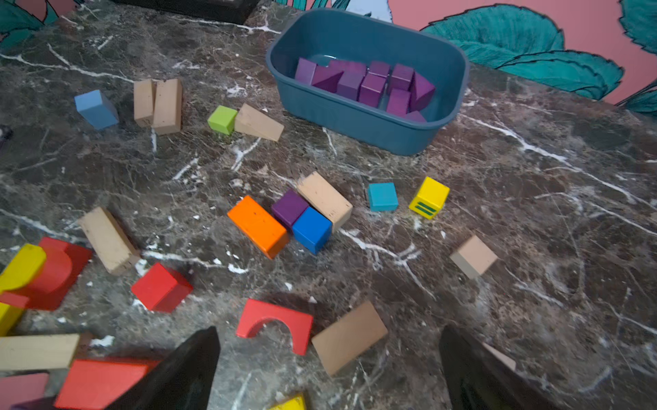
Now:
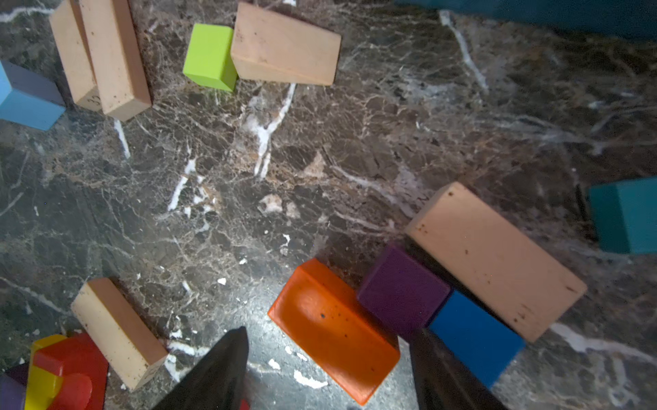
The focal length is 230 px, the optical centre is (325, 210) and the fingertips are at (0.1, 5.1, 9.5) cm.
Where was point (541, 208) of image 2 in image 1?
[352, 195]
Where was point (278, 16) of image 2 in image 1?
[259, 112]
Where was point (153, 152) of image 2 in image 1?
[172, 151]
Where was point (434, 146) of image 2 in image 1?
[315, 169]
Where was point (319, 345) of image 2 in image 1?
[250, 225]
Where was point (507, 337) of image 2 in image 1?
[327, 221]
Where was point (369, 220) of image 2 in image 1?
[284, 193]
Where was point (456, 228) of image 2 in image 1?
[313, 185]
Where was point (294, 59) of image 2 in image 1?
[262, 127]
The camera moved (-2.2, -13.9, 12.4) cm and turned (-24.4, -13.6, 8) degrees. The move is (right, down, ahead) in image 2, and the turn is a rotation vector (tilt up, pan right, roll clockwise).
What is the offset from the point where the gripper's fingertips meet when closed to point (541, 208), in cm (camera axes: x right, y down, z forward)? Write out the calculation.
Match in image 1: (352, 195)
Lens distortion: small
Corrected for the turn = (352, 195) rotated by (24.4, 13.6, -8) degrees = (408, 73)
Parallax in y = 73 - 208 = -135 px
Pixels from centre = 73 - 210 = -137 px
Depth = (focal length * move down - pixels from centre * move ahead) / parallax = (230 * (-13.9) - (-137) * 12.4) / (-135) = (-3197 - (-1698.8)) / (-135) = -1498.2 / (-135) = 11.1 cm
Right of the camera = (x - centre x) * depth / focal length = (541 - 325) * 11.1 / 230 = 10.4 cm
Down from the camera = (y - centre y) * depth / focal length = (208 - 210) * 11.1 / 230 = -0.1 cm
From the fingertips = (right, down, depth) - fingertips = (10.4, -0.1, 11.1) - (0.1, 5.1, 9.5) = (10.3, -5.2, 1.6) cm
Between the fingers? no
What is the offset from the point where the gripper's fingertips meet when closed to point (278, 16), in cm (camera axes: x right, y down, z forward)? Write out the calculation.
Match in image 1: (259, 112)
Lens distortion: small, but non-square pixels can throw off triangulation
Estimated depth ≈ 13.1 cm
Right of the camera ≈ -2.7 cm
Down from the camera ≈ -10.4 cm
From the fingertips = (right, down, depth) - fingertips = (-2.7, -10.4, 13.1) - (0.1, 5.1, 9.5) = (-2.8, -15.5, 3.6) cm
Between the fingers? no
